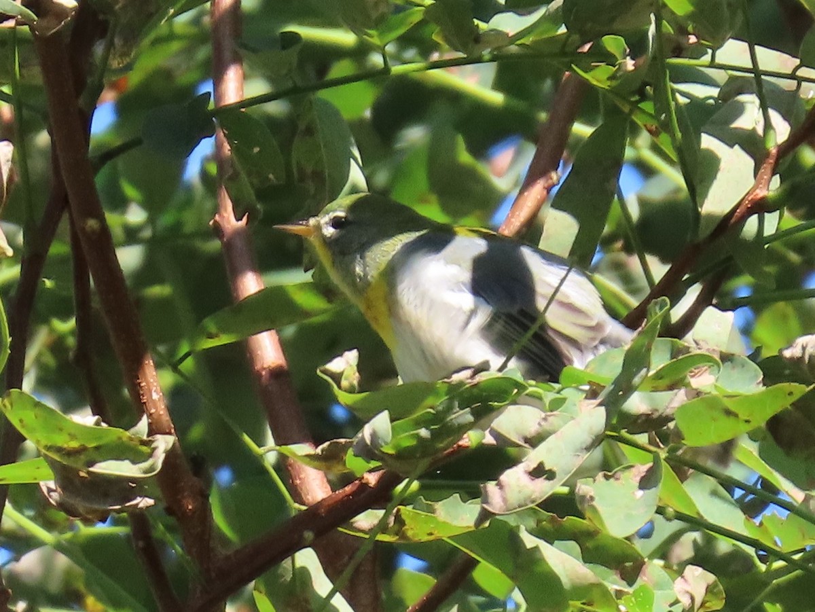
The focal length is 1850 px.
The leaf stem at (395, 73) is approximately 2 mm in width.
